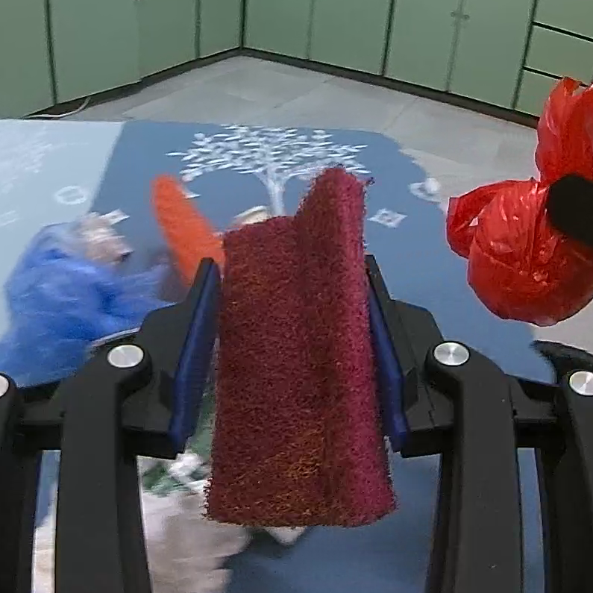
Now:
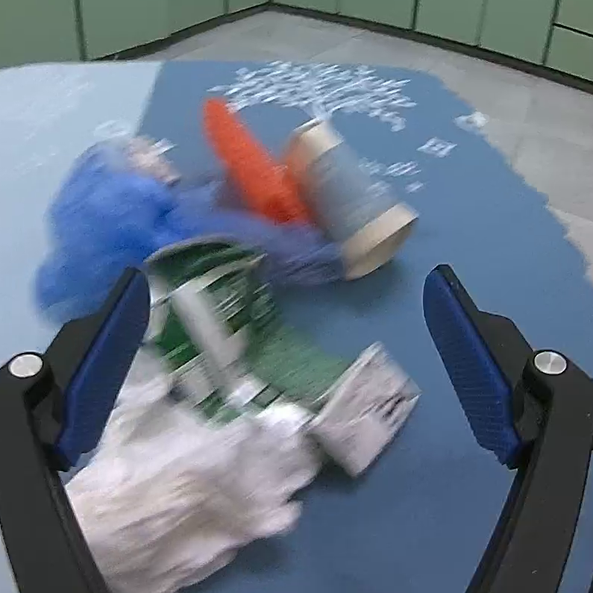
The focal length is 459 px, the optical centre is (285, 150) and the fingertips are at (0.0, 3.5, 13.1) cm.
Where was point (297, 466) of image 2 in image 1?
[230, 535]
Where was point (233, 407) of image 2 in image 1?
[174, 478]
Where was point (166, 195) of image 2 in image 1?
[111, 282]
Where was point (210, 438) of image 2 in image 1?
[149, 509]
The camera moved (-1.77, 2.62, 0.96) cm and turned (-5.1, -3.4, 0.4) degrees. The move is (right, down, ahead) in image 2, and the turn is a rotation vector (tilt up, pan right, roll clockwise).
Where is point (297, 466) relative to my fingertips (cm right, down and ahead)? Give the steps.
Match in image 1: (230, 535)
Lens distortion: too large to triangulate
Estimated depth ≈ 15.2 cm
Right of the camera ≈ 0.5 cm
Down from the camera ≈ 12.7 cm
From the fingertips = (right, down, depth) - fingertips = (0.5, 12.7, 15.2) - (0.0, 3.5, 13.1) = (0.5, 9.2, 2.1) cm
Would the fingertips close on that exact spot? no
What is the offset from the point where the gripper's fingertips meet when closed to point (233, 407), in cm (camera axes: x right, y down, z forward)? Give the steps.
Match in image 1: (174, 478)
Lens distortion: too large to triangulate
Estimated depth ≈ 18.0 cm
Right of the camera ≈ -2.3 cm
Down from the camera ≈ 11.5 cm
From the fingertips = (right, down, depth) - fingertips = (-2.3, 11.5, 18.0) - (0.0, 3.5, 13.1) = (-2.3, 8.0, 4.9) cm
Would the fingertips close on that exact spot? no
